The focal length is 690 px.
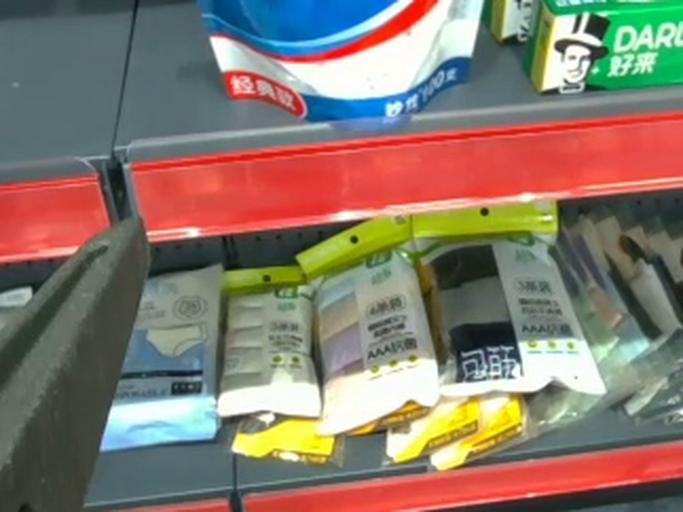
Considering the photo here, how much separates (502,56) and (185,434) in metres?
0.476

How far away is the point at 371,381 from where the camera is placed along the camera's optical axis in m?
0.653

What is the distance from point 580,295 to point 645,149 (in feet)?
1.351

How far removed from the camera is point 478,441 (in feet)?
2.110

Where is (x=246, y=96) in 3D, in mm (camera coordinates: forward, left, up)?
(348, 47, 78)

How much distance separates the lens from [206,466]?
2.202 ft

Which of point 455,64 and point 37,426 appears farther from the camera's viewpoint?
point 455,64

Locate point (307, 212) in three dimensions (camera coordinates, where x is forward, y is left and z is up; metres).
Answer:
(0.332, 0.016, 0.020)

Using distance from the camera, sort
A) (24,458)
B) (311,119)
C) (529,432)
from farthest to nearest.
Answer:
1. (529,432)
2. (311,119)
3. (24,458)

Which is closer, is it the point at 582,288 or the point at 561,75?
the point at 561,75

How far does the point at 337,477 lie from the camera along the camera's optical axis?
0.666 metres

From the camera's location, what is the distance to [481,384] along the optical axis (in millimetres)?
624

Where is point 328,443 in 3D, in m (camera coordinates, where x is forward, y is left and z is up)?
(0.673, 0.012, -0.181)

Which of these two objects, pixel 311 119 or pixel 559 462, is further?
pixel 559 462

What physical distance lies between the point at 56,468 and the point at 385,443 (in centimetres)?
61.3

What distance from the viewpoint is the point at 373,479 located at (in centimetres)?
66.7

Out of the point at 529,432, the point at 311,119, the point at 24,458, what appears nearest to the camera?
the point at 24,458

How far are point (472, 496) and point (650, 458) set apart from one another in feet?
0.624

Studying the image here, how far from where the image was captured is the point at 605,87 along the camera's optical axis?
1.154 ft

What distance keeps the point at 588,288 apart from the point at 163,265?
46.4 centimetres

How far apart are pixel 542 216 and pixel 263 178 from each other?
1.597 ft

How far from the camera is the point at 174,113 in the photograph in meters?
0.346

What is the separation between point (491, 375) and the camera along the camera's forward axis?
0.624 m
